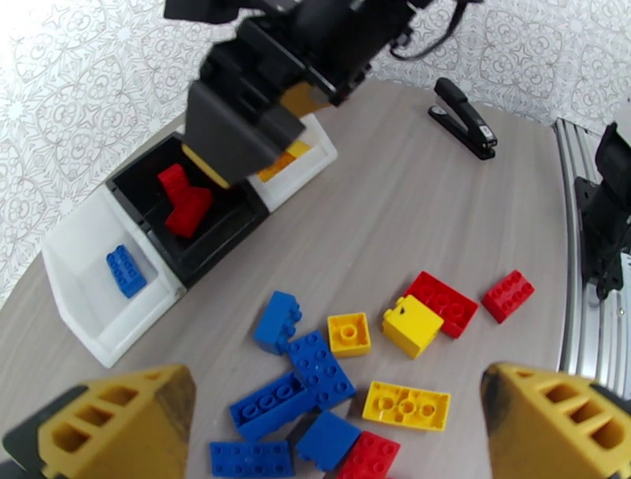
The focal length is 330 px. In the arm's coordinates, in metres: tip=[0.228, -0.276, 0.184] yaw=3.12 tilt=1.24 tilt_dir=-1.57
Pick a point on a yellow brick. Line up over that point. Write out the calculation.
Yellow brick: pixel (393, 405)
Where the gripper would land: (346, 438)
Offset right in the picture ≈ 0.035 m
Offset up in the picture ≈ 0.027 m
Picture right, in the arm's axes = (cos(yaw), sin(yaw)) = (cos(3.12), sin(3.12)) = (-1.000, 0.022)
Picture up, in the arm's axes = (-sin(yaw), cos(yaw)) = (-0.022, -1.000)
Move = offset right · picture right + offset up · picture up = 0.035 · (-1.000, 0.022) + 0.027 · (-0.022, -1.000) = (-0.036, -0.026) m
New position = tip + move = (0.228, -0.276) + (-0.036, -0.026) = (0.192, -0.302) m
Length of the move = √((-0.036)² + (-0.026)²) = 0.044 m
Lined up already (within 0.02 m)? 0.044 ≥ 0.02, so no
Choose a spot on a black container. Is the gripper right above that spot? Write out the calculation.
Black container: pixel (237, 210)
Where the gripper would land: (346, 438)
Offset right in the picture ≈ -0.105 m
Offset up in the picture ≈ 0.213 m
Picture right, in the arm's axes = (cos(yaw), sin(yaw)) = (cos(3.12), sin(3.12)) = (-1.000, 0.022)
Picture up, in the arm's axes = (-sin(yaw), cos(yaw)) = (-0.022, -1.000)
Move = offset right · picture right + offset up · picture up = -0.105 · (-1.000, 0.022) + 0.213 · (-0.022, -1.000) = (0.100, -0.215) m
New position = tip + move = (0.228, -0.276) + (0.100, -0.215) = (0.328, -0.491) m
Length of the move = √(0.100² + (-0.215)²) = 0.237 m
Lined up (within 0.02 m)? 0.237 ≥ 0.02, so no
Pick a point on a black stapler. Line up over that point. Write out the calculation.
Black stapler: pixel (465, 124)
Where the gripper would land: (346, 438)
Offset right in the picture ≈ 0.191 m
Offset up in the picture ≈ 0.386 m
Picture right, in the arm's axes = (cos(yaw), sin(yaw)) = (cos(3.12), sin(3.12)) = (-1.000, 0.022)
Picture up, in the arm's axes = (-sin(yaw), cos(yaw)) = (-0.022, -1.000)
Move = offset right · picture right + offset up · picture up = 0.191 · (-1.000, 0.022) + 0.386 · (-0.022, -1.000) = (-0.199, -0.382) m
New position = tip + move = (0.228, -0.276) + (-0.199, -0.382) = (0.029, -0.658) m
Length of the move = √((-0.199)² + (-0.382)²) = 0.431 m
Lined up already (within 0.02 m)? 0.431 ≥ 0.02, so no
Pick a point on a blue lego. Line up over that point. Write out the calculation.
Blue lego: pixel (130, 280)
Where the gripper would land: (346, 438)
Offset right in the picture ≈ -0.230 m
Offset up in the picture ≈ 0.143 m
Picture right, in the arm's axes = (cos(yaw), sin(yaw)) = (cos(3.12), sin(3.12)) = (-1.000, 0.022)
Picture up, in the arm's axes = (-sin(yaw), cos(yaw)) = (-0.022, -1.000)
Move = offset right · picture right + offset up · picture up = -0.230 · (-1.000, 0.022) + 0.143 · (-0.022, -1.000) = (0.227, -0.148) m
New position = tip + move = (0.228, -0.276) + (0.227, -0.148) = (0.455, -0.424) m
Length of the move = √(0.227² + (-0.148)²) = 0.271 m
Lined up already (within 0.02 m)? 0.271 ≥ 0.02, so no
